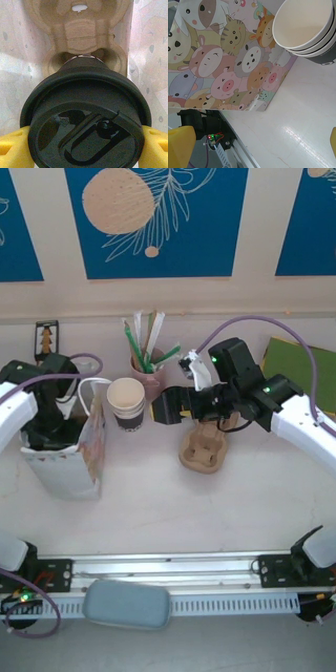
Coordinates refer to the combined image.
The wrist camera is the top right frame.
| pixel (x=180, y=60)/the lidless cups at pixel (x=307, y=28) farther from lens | lidless cups at pixel (x=307, y=28) |
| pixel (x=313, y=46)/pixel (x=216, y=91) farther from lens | pixel (x=216, y=91) |
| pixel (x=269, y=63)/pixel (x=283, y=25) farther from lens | pixel (x=269, y=63) |
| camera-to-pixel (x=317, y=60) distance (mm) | 235 |
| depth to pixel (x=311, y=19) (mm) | 215 |
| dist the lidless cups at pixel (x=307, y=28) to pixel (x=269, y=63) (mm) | 99 |
